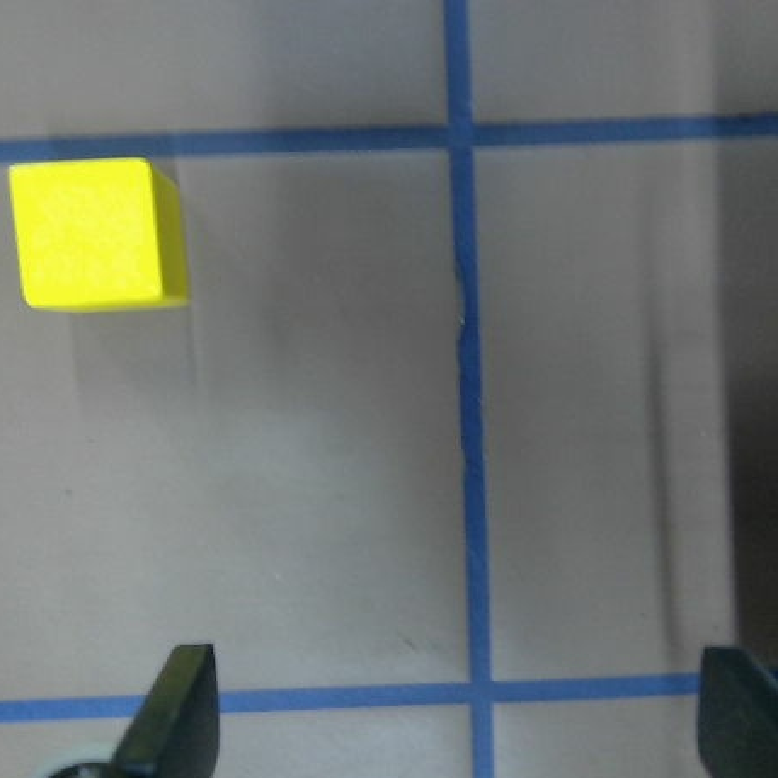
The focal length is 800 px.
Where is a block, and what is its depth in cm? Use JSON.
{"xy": [101, 247], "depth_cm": 29.2}
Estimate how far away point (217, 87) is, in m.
0.334
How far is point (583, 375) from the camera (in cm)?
35.4
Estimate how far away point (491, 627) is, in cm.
36.7
